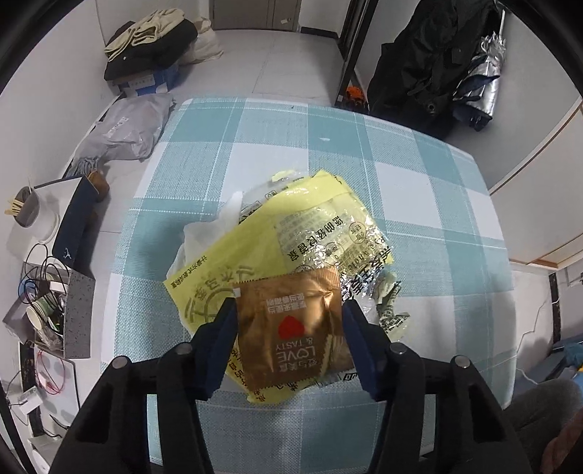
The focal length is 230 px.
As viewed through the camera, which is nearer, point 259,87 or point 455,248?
point 455,248

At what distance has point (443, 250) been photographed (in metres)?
0.190

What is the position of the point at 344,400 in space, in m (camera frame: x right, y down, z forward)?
(0.039, 0.116, 0.130)

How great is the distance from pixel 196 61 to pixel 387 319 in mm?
1586

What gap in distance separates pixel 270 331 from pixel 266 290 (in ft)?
0.066

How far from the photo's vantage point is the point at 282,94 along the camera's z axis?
0.936 m

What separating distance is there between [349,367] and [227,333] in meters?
0.067

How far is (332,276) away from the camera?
11.6 cm

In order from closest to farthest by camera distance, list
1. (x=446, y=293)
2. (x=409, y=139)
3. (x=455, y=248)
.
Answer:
1. (x=446, y=293)
2. (x=455, y=248)
3. (x=409, y=139)

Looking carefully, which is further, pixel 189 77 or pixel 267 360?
pixel 189 77

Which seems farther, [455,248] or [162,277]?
[455,248]

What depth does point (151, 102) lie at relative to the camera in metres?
0.671

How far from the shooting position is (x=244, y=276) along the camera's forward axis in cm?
11.6

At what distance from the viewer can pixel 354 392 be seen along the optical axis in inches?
5.23

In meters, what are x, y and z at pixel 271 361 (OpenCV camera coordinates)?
(-0.010, 0.061, 0.101)

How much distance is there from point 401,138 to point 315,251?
221 mm

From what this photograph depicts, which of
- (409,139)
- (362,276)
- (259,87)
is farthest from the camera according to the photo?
(259,87)

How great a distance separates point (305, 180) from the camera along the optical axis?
14.1 centimetres

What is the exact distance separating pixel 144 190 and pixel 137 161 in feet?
2.325

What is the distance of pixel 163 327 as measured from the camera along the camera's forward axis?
0.133 metres

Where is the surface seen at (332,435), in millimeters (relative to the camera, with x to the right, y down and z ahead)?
(31, 143, 117)

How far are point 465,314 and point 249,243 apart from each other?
0.210m

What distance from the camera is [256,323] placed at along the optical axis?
0.341 ft
